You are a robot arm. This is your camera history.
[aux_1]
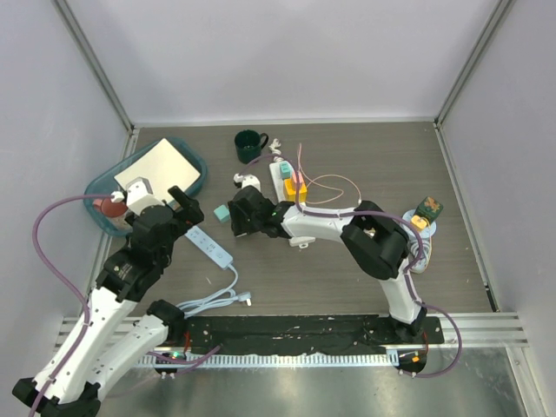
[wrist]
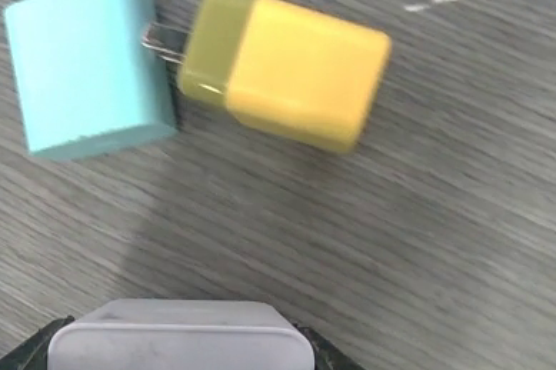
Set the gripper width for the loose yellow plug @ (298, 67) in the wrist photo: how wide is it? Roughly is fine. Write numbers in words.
twenty-eight millimetres
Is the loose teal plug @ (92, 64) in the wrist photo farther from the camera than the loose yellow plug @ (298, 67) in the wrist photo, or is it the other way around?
the loose teal plug
